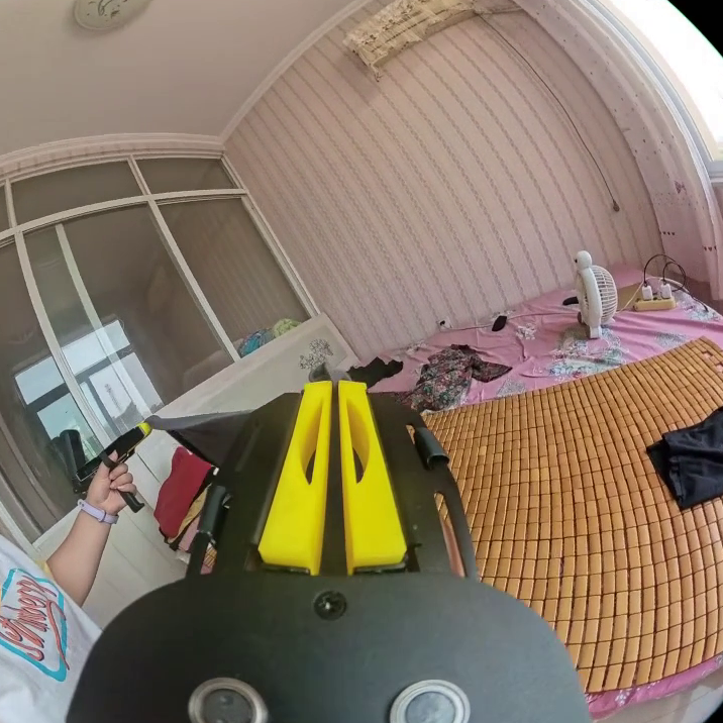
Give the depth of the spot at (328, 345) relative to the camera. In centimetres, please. approx. 216.1 centimetres
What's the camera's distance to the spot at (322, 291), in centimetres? approx. 228.9 centimetres
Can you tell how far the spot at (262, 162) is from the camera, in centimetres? approx. 193.9 centimetres
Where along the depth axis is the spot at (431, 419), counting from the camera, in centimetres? approx. 105.1 centimetres
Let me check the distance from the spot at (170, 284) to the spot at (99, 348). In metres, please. approx. 0.623 metres
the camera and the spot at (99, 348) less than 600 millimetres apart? no
